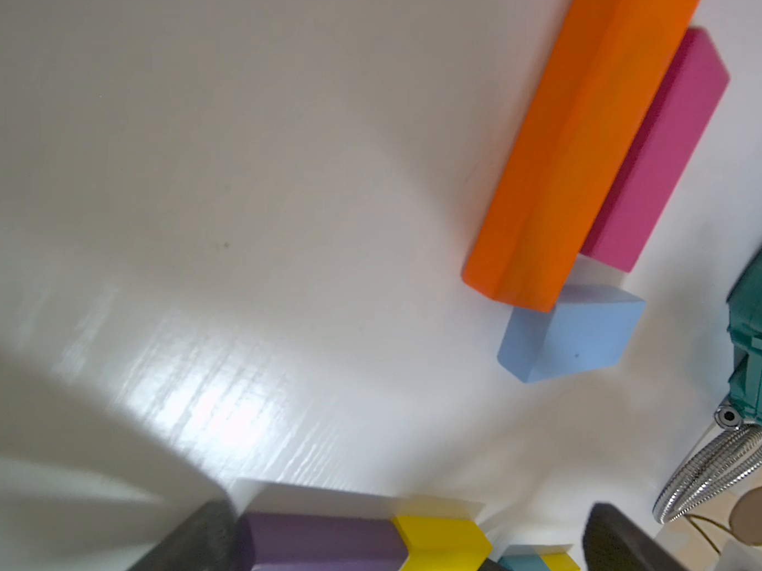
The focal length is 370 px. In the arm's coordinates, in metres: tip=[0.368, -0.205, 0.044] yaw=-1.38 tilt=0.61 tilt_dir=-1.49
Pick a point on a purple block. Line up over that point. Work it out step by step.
Purple block: at (316, 568)
Spot straight below the gripper: (360, 450)
Error right in the picture: about -0.023 m
Error up in the picture: about -0.017 m
Picture right, in the arm's axes = (cos(yaw), sin(yaw)) = (cos(-1.38), sin(-1.38)) = (0.190, -0.982)
Picture up, in the arm's axes = (-sin(yaw), cos(yaw)) = (0.982, 0.190)
Move = error right * picture right + error up * picture up = -0.023 * (0.190, -0.982) + (-0.017) * (0.982, 0.190) = (-0.021, 0.019) m
Target = tip + move = (0.368, -0.205) + (-0.021, 0.019) = (0.347, -0.186) m
Distance to move = sqrt((-0.021)^2 + 0.019^2) = 0.028 m
Lined up before the move (within 0.02 m)? 0.028 >= 0.02, so no
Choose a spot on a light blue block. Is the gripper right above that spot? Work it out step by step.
Light blue block: at (573, 338)
Spot straight below the gripper: (360, 450)
Error right in the picture: about 0.074 m
Error up in the picture: about 0.019 m
Picture right, in the arm's axes = (cos(yaw), sin(yaw)) = (cos(-1.38), sin(-1.38)) = (0.190, -0.982)
Picture up, in the arm's axes = (-sin(yaw), cos(yaw)) = (0.982, 0.190)
Move = error right * picture right + error up * picture up = 0.074 * (0.190, -0.982) + 0.019 * (0.982, 0.190) = (0.033, -0.069) m
Target = tip + move = (0.368, -0.205) + (0.033, -0.069) = (0.401, -0.274) m
Distance to move = sqrt(0.033^2 + (-0.069)^2) = 0.076 m
Lined up (within 0.02 m)? 0.076 >= 0.02, so no
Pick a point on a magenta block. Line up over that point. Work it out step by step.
Magenta block: at (695, 80)
Spot straight below the gripper: (360, 450)
Error right in the picture: about 0.102 m
Error up in the picture: about 0.091 m
Picture right, in the arm's axes = (cos(yaw), sin(yaw)) = (cos(-1.38), sin(-1.38)) = (0.190, -0.982)
Picture up, in the arm's axes = (-sin(yaw), cos(yaw)) = (0.982, 0.190)
Move = error right * picture right + error up * picture up = 0.102 * (0.190, -0.982) + 0.091 * (0.982, 0.190) = (0.109, -0.083) m
Target = tip + move = (0.368, -0.205) + (0.109, -0.083) = (0.477, -0.288) m
Distance to move = sqrt(0.109^2 + (-0.083)^2) = 0.137 m
Lined up before the move (within 0.02 m)? 0.137 >= 0.02, so no
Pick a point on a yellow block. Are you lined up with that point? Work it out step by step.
Yellow block: at (448, 545)
Spot straight below the gripper: (360, 450)
Error right in the picture: about 0.029 m
Error up in the picture: about -0.061 m
Picture right, in the arm's axes = (cos(yaw), sin(yaw)) = (cos(-1.38), sin(-1.38)) = (0.190, -0.982)
Picture up, in the arm's axes = (-sin(yaw), cos(yaw)) = (0.982, 0.190)
Move = error right * picture right + error up * picture up = 0.029 * (0.190, -0.982) + (-0.061) * (0.982, 0.190) = (-0.054, -0.040) m
Target = tip + move = (0.368, -0.205) + (-0.054, -0.040) = (0.314, -0.245) m
Distance to move = sqrt((-0.054)^2 + (-0.040)^2) = 0.067 m
Lined up (within 0.02 m)? 0.067 >= 0.02, so no
